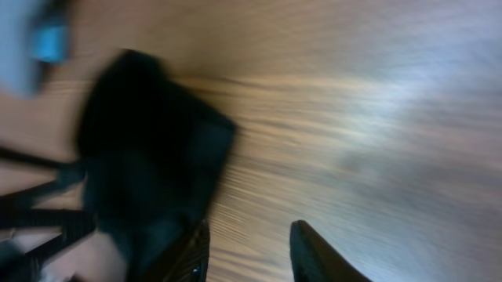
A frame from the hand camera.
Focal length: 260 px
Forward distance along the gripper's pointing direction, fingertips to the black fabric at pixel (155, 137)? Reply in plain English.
The forward offset of the black fabric at pixel (155, 137) from the gripper's fingertips along the gripper's pointing direction is 18.0 cm.
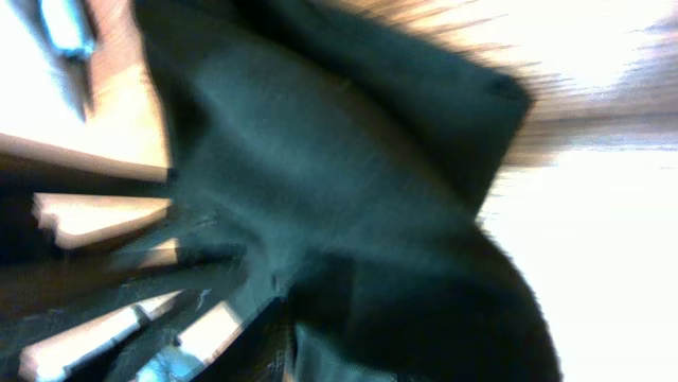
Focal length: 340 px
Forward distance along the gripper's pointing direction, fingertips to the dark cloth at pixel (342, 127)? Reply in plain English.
The forward offset of the dark cloth at pixel (342, 127) from the gripper's fingertips along the gripper's pointing direction is 8.5 cm.
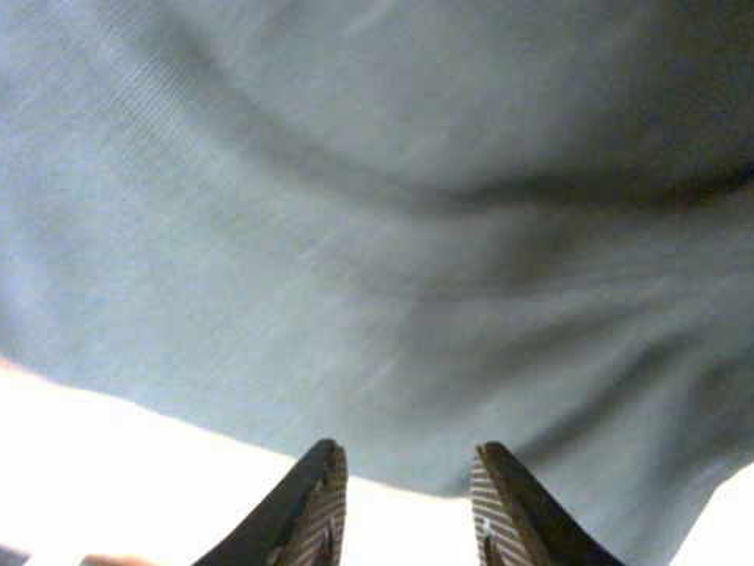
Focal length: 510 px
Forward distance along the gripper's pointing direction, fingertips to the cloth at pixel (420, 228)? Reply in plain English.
The forward offset of the cloth at pixel (420, 228) from the gripper's fingertips along the gripper's pointing direction is 5.8 cm.
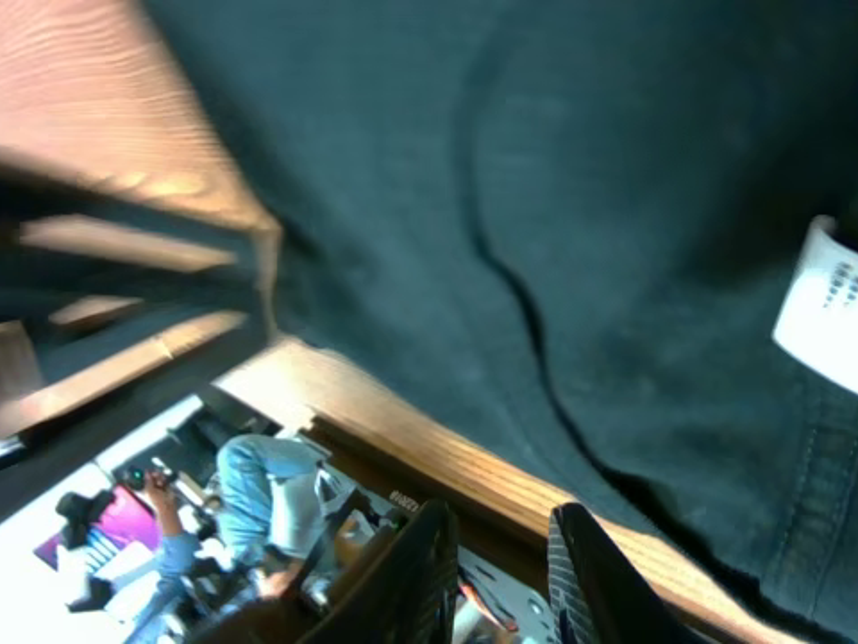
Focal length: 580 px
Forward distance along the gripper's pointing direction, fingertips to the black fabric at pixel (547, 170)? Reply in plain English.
The forward offset of the black fabric at pixel (547, 170) from the gripper's fingertips along the gripper's pointing direction is 7.9 cm.
